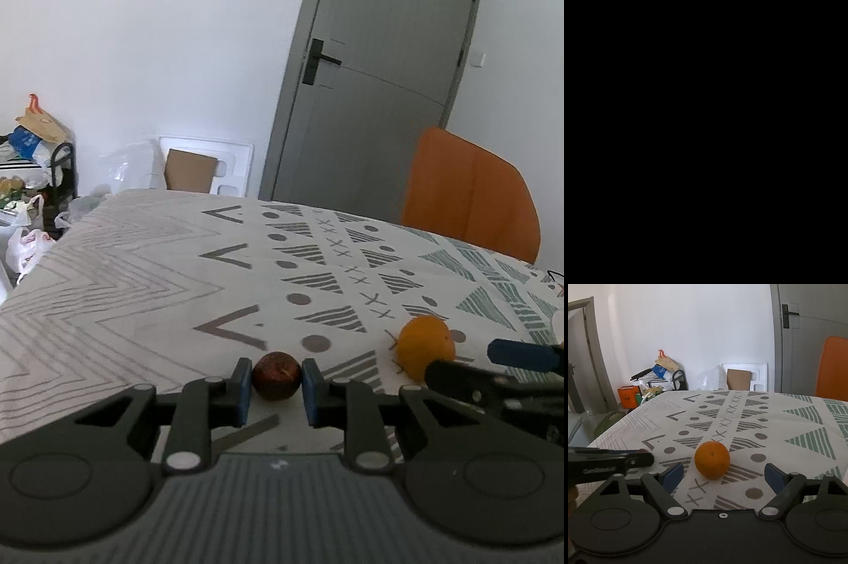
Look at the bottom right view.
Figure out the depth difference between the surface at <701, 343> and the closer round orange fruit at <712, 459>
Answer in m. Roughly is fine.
1.4 m
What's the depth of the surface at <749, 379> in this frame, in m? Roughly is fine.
1.5 m
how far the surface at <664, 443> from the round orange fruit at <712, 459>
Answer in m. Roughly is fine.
0.1 m
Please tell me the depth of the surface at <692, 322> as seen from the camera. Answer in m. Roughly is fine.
1.5 m
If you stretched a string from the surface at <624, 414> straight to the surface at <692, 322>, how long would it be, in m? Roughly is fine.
1.6 m
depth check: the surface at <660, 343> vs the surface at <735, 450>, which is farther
the surface at <660, 343>
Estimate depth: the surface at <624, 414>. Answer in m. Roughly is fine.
2.2 m
